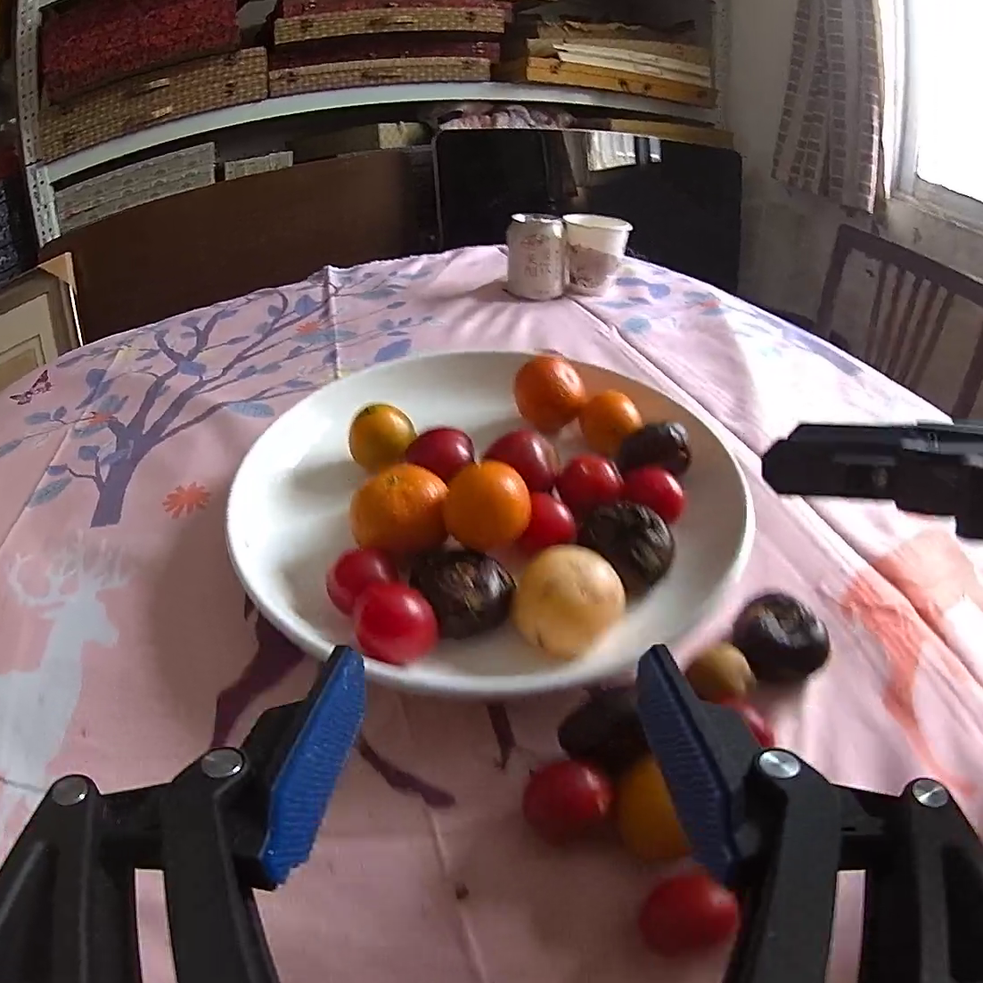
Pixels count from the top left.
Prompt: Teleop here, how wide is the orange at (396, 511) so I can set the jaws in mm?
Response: Roughly 40 millimeters.

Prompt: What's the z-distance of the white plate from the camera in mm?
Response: It's 264 millimeters away.

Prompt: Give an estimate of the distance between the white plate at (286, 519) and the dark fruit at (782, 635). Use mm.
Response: Somewhere around 238 millimeters.

